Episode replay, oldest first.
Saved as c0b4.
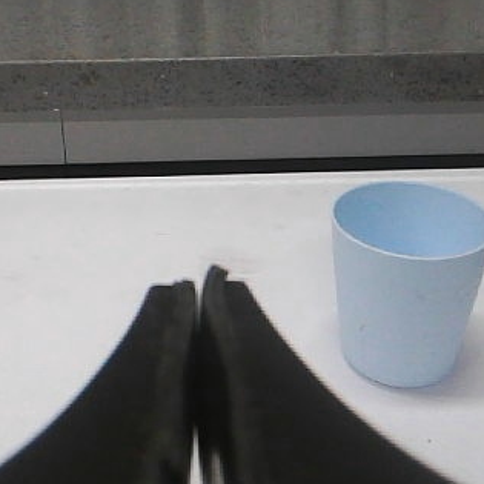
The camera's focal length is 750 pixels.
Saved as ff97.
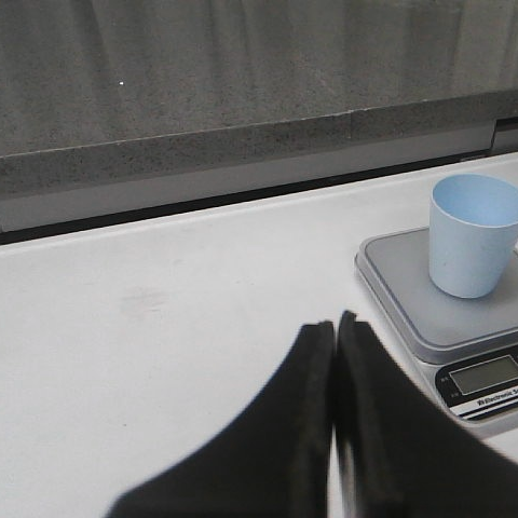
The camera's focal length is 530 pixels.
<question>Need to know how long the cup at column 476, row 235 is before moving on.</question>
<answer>0.101 metres.</answer>
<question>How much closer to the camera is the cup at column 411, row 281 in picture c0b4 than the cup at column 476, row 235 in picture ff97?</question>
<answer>0.053 metres.</answer>
